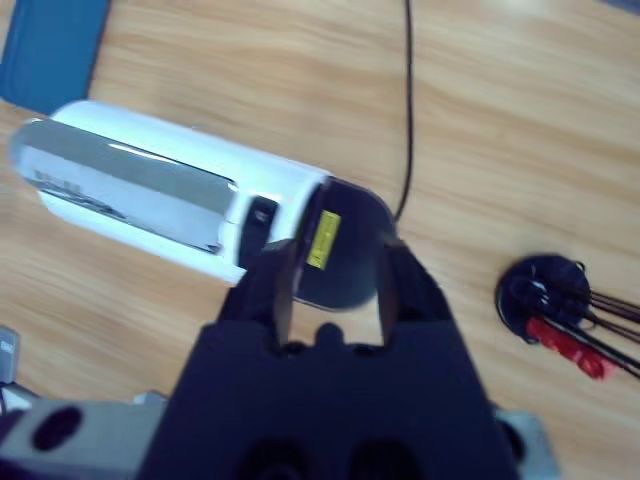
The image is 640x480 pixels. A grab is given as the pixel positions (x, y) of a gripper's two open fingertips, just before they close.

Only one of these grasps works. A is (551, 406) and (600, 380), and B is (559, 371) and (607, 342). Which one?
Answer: B

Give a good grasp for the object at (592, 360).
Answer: [[575, 379], [601, 334]]

